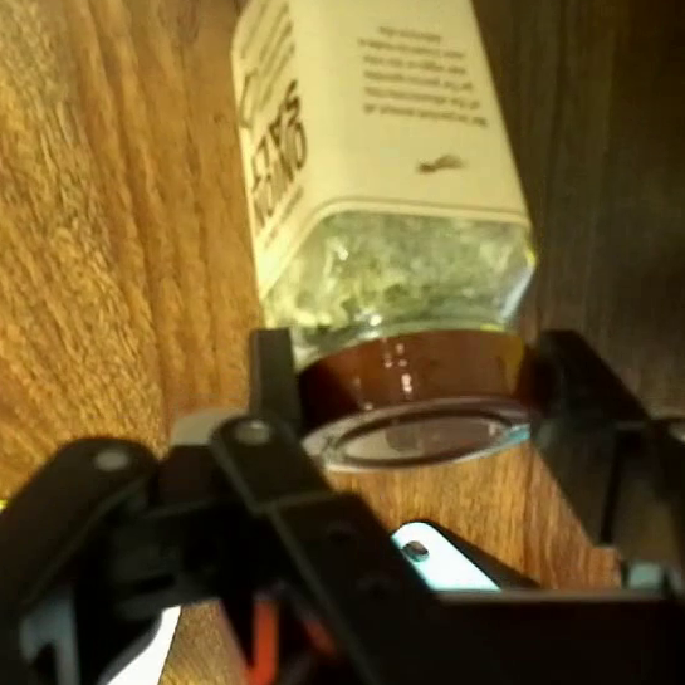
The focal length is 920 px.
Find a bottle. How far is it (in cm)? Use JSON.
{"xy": [392, 245], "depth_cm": 15.4}
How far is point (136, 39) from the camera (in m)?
0.256
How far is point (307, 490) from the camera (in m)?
0.107
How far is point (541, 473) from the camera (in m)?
0.344
